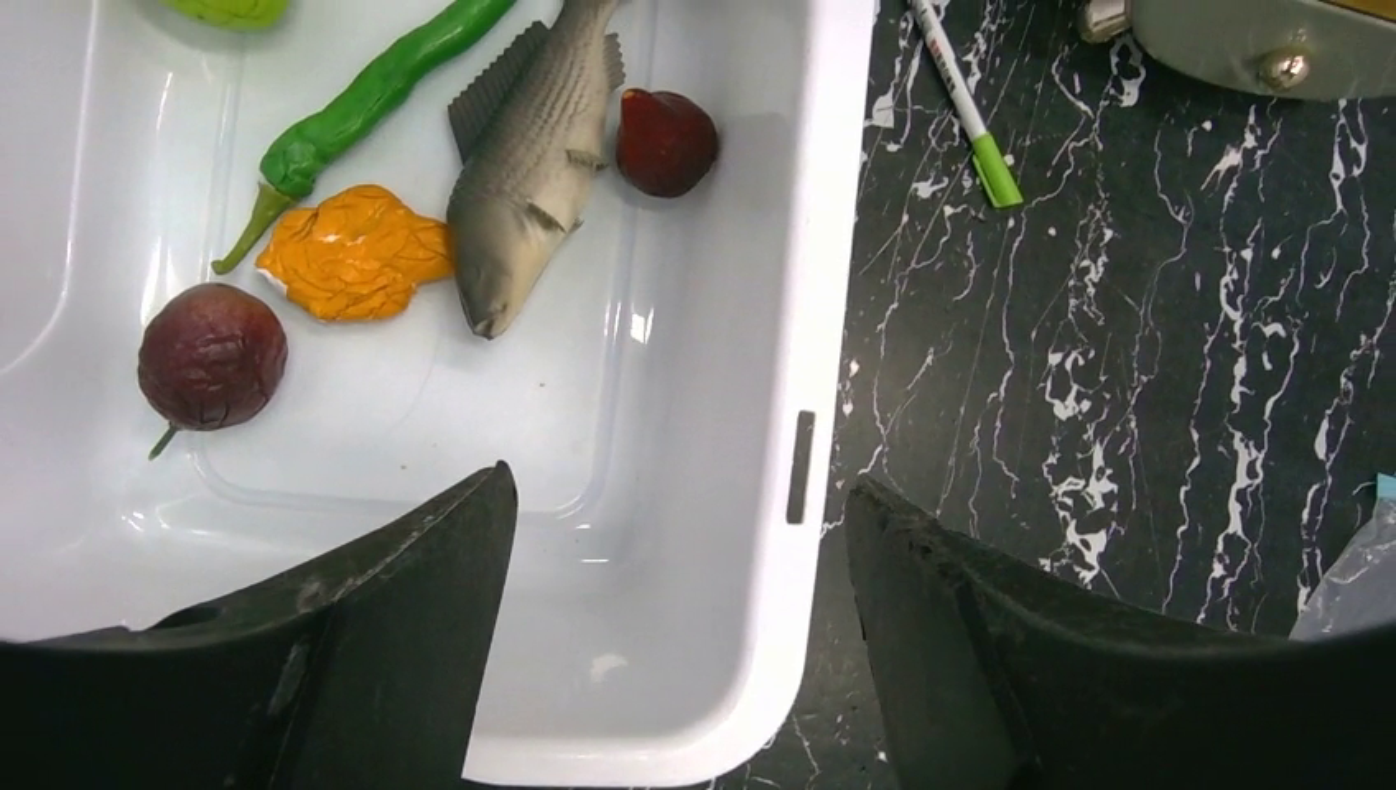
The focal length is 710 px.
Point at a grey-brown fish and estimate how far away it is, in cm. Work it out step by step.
Position in the image: (530, 107)
Edge pixels: (459, 149), (593, 178)
Size in the image = √((593 - 459)² + (178 - 149)²) = 137 px
Real size ≈ 6.8 cm
Depth = focal length × real size / size in the image = 710 × 6.8 / 137 = 35.2 cm
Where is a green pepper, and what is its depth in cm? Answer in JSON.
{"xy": [311, 144], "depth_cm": 32.4}
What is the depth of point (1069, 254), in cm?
41.1
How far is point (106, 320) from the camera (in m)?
0.311
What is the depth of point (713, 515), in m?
0.276
